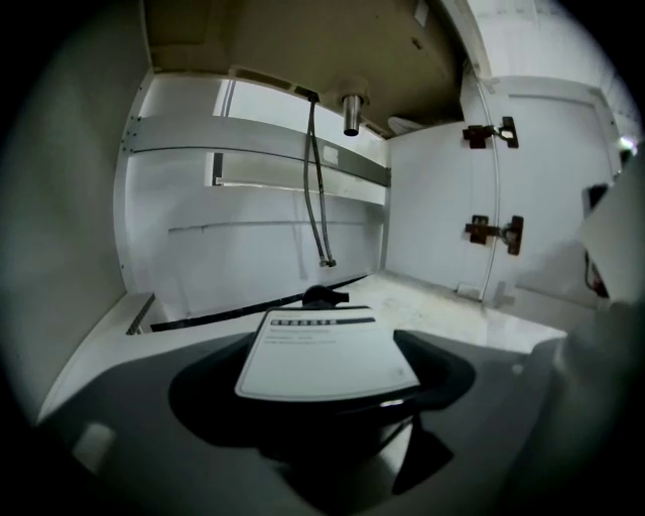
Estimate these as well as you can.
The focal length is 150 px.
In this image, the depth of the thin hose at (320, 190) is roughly 38.1 cm.
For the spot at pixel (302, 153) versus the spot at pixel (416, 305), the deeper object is the spot at pixel (302, 153).
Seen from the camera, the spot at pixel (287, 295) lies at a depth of 50.9 cm.
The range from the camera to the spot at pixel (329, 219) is 52.2 cm.
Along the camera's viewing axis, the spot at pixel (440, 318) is 18.4 cm out.
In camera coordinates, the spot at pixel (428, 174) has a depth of 26.3 cm.
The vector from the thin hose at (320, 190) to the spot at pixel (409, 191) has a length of 21.9 cm.
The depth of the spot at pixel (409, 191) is 30.6 cm.
